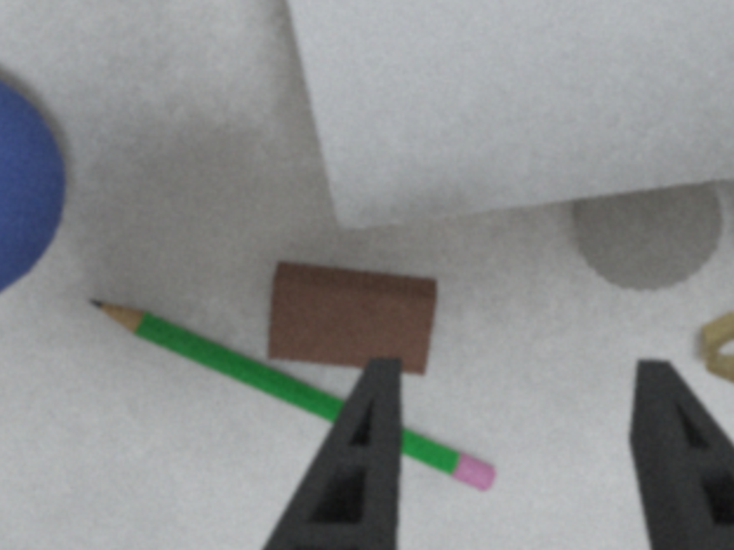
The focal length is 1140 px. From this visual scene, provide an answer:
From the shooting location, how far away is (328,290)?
1.132ft

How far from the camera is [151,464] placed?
403 millimetres

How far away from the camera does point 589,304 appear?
0.358 meters

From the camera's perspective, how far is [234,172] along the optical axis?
1.123 feet

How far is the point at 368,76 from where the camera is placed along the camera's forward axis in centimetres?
22.9

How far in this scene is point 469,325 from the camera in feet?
1.198
